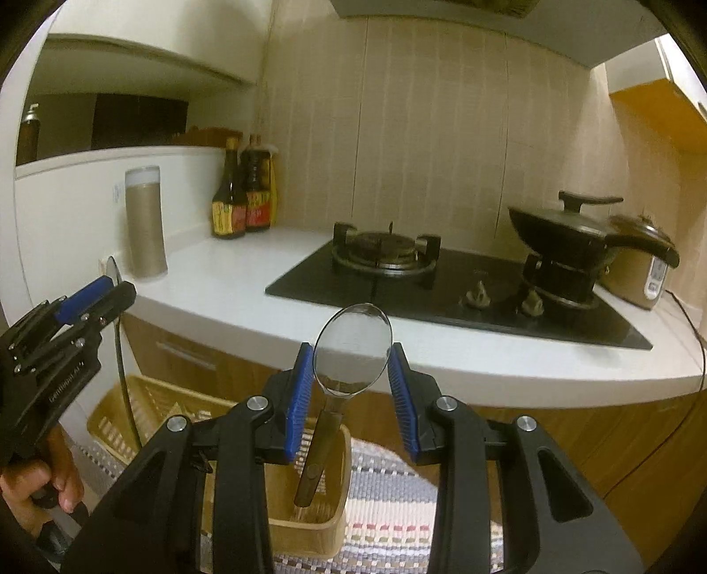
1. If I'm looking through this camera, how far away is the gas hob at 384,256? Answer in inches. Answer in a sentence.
In camera coordinates, the gas hob at 384,256 has a depth of 20.1in.
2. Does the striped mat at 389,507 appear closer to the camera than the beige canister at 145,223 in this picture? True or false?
true
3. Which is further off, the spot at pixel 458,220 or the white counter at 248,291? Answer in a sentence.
Depth comparison of the spot at pixel 458,220 and the white counter at 248,291: the farther is the spot at pixel 458,220.
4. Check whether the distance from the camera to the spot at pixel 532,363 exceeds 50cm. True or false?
false
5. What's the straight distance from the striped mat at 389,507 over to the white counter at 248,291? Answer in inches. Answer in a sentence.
In the real scene, the striped mat at 389,507 and the white counter at 248,291 are separated by 13.3in, point to point.
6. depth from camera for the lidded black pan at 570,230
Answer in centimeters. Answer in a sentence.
The lidded black pan at 570,230 has a depth from the camera of 36.1cm.
